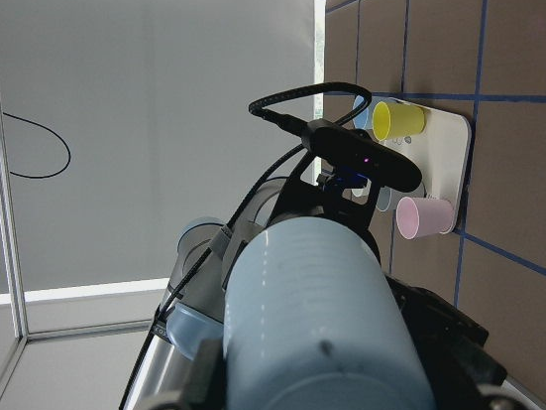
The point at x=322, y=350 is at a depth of 112 mm.
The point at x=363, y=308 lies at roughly 130 mm from the camera.
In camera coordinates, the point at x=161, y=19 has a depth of 2216 mm.
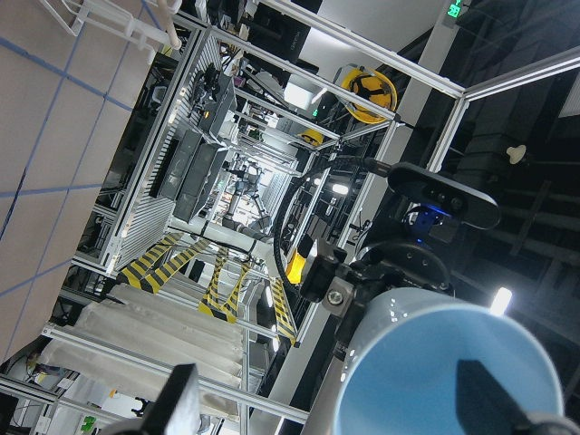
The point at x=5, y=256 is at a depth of 843 mm.
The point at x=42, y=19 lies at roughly 637 mm from the camera.
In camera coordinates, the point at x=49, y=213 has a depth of 963 mm.
